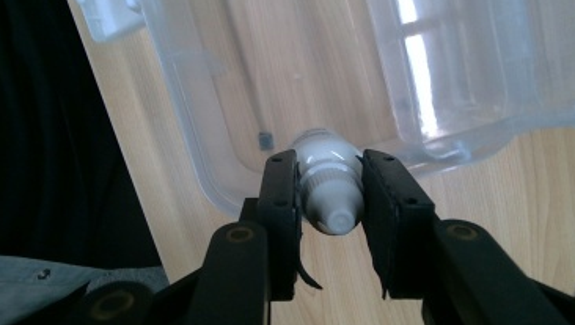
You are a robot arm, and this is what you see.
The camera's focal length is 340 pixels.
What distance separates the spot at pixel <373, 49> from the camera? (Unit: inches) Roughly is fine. 11 in.
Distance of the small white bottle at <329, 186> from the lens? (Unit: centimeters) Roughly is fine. 9 cm.
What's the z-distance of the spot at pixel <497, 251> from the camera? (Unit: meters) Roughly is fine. 0.06 m.
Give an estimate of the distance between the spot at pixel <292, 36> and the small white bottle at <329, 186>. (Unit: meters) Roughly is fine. 0.21 m.
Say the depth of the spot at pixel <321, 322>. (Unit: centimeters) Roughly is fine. 32 cm.
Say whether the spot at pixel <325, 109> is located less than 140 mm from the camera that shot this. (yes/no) No.
